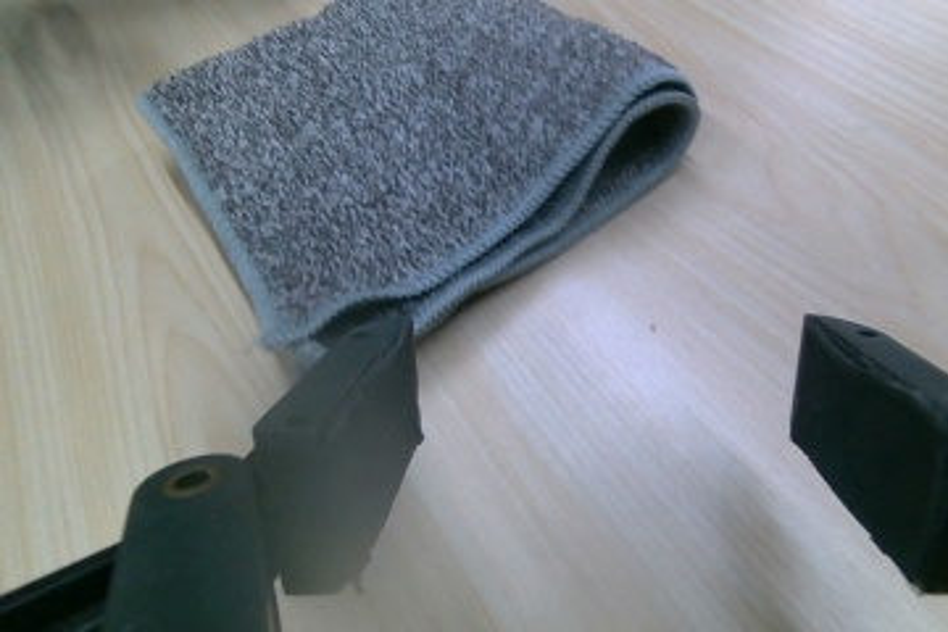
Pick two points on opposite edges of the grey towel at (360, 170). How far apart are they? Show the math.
True span: about 12.8 cm
Edges: (221, 244), (618, 36)
Span in the image = sqrt((618 - 221)^2 + (244 - 36)^2) = 448 px
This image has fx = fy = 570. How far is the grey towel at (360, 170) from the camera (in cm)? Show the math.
Distance = focal length * true span / span in the image = 570 * 12.8 / 448 = 16.3 cm
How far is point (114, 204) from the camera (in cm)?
21.0
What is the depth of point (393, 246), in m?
0.15
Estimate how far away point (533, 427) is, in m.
0.14
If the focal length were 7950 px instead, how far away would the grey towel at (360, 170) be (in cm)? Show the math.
Distance = focal length * true span / span in the image = 7950 * 12.8 / 448 = 227.1 cm
